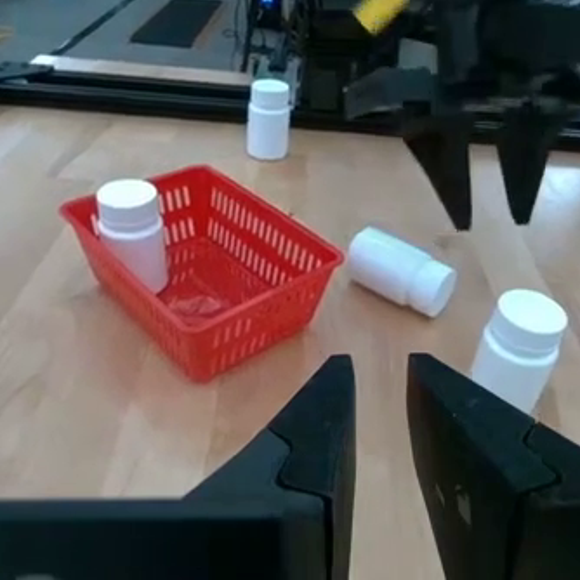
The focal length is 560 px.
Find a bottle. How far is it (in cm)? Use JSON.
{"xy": [521, 336], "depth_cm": 28.2}
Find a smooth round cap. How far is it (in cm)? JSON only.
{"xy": [124, 197], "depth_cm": 34.2}
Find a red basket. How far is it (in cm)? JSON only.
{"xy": [252, 264], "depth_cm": 40.2}
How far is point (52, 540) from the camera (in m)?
0.04
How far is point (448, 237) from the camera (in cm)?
48.1
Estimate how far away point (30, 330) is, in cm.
34.7
